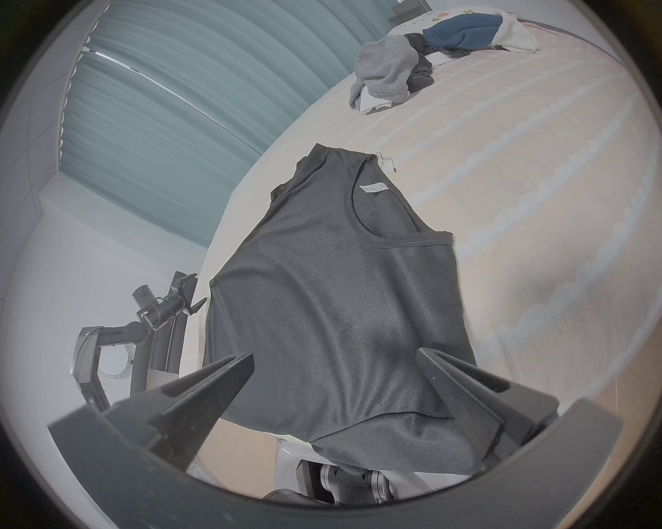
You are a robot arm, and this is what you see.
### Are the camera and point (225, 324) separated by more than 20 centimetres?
yes

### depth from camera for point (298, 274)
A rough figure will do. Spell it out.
twenty-six centimetres

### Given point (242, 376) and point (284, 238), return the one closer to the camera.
point (242, 376)

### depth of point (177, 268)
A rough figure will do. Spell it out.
one hundred ninety-six centimetres

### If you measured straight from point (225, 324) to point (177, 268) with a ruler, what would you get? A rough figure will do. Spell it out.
two hundred forty-three centimetres

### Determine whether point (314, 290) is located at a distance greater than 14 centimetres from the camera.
yes

